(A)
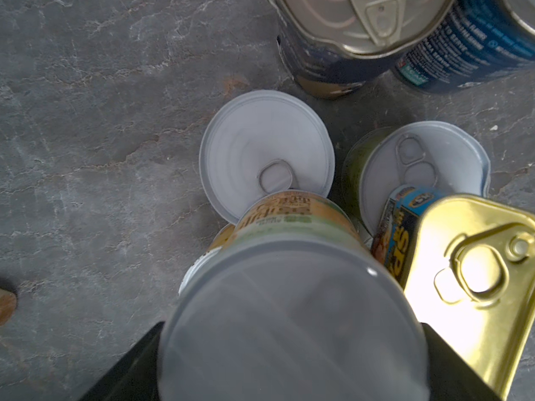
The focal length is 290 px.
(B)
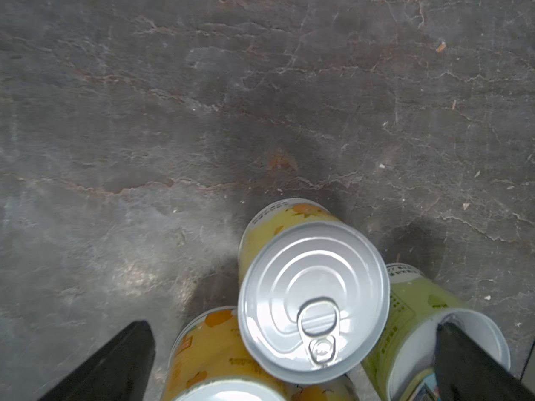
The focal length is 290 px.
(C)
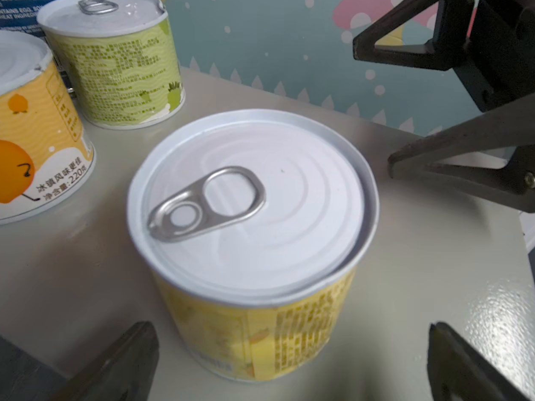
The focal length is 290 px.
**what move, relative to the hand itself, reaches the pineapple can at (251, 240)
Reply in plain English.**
Reaching the pineapple can at (251, 240) means the fingers travel 0.4 inches left, 1.5 inches up and 0.0 inches forward.

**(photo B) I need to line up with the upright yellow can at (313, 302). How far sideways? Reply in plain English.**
Lining my fingers up with the upright yellow can at (313, 302) takes a sideways move of 0.5 inches right.

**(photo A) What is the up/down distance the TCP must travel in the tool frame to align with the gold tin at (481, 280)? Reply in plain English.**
The TCP, moving up or down in the tool frame to center on the gold tin at (481, 280), needs to go 0.1 inches up.

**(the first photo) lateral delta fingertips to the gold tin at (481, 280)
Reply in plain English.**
The sideways correction needed to align the end effector with the gold tin at (481, 280) is 3.0 inches right.

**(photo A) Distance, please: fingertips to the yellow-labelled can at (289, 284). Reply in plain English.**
The yellow-labelled can at (289, 284) sits 1.5 inches from the gripper's fingertips.

